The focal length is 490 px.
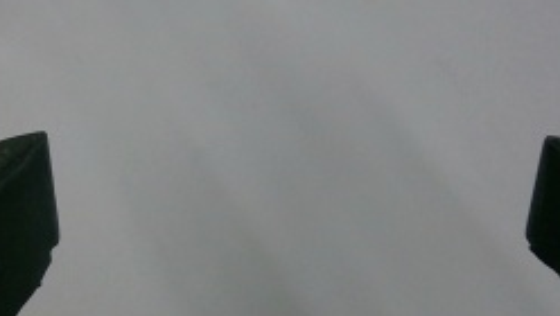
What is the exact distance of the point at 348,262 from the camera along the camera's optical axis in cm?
22.4

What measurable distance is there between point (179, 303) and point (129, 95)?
0.328 feet

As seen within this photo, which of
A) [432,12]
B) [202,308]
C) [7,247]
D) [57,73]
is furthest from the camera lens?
[432,12]

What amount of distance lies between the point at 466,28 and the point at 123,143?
19.9cm

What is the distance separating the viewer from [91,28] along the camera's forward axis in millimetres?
244

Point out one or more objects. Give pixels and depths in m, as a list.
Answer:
- white desk (281, 111): 0.244 m

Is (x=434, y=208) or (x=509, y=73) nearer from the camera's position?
(x=434, y=208)

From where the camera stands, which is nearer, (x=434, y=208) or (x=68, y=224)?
(x=68, y=224)

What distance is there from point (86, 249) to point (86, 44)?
0.104m

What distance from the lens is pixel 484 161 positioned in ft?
0.829

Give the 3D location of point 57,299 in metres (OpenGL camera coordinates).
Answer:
(-0.091, -0.058, -0.199)

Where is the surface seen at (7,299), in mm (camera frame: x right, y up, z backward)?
(-40, -21, -71)

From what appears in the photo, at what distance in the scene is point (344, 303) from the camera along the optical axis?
21.8cm

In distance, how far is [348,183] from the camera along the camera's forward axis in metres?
0.237

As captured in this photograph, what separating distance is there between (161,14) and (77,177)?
9.6cm

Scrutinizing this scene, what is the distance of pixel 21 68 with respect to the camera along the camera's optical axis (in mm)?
230

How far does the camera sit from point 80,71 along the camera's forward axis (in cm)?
23.5

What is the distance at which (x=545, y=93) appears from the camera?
273mm
